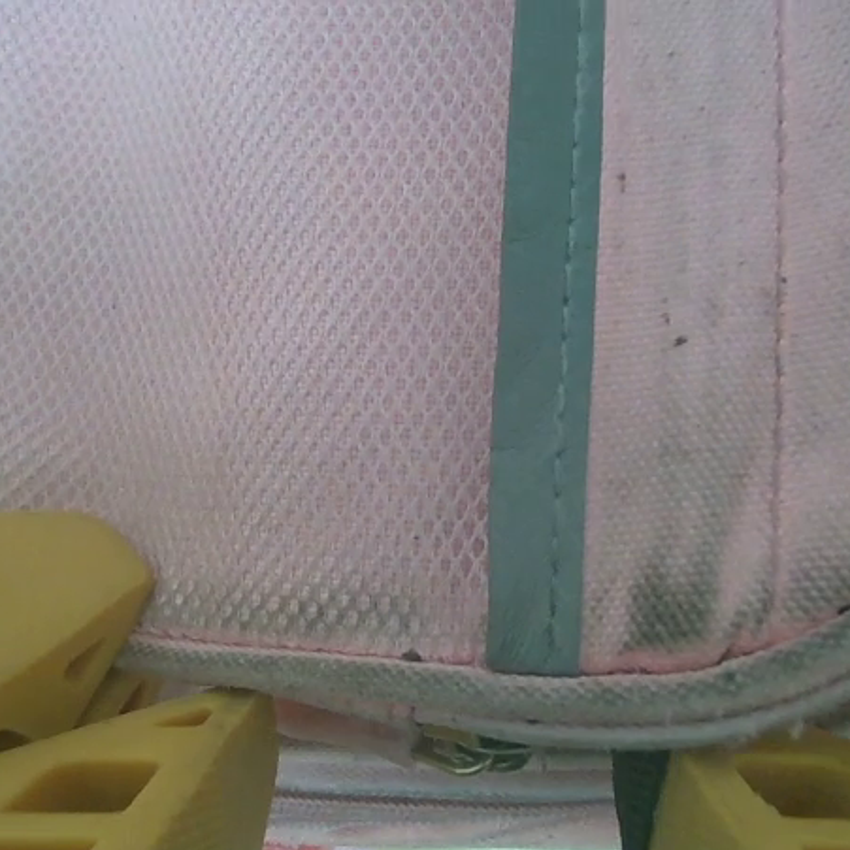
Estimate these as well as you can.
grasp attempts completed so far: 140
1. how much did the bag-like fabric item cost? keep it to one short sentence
i can't tell what it cost from the photo.
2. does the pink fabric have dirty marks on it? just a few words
yes, it does
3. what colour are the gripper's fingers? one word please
yellow
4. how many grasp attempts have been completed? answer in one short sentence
140 grasp attempts have been completed so far.
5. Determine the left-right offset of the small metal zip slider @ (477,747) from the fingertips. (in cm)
right 0.2 cm
